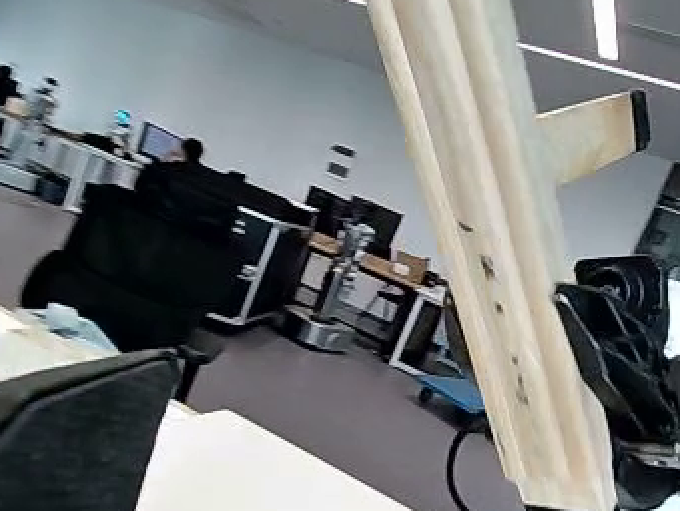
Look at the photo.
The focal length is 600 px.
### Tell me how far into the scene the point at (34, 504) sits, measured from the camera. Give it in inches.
2.5

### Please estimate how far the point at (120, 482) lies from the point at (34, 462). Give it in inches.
0.7

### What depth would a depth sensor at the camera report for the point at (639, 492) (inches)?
10.5

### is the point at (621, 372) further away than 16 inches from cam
No.

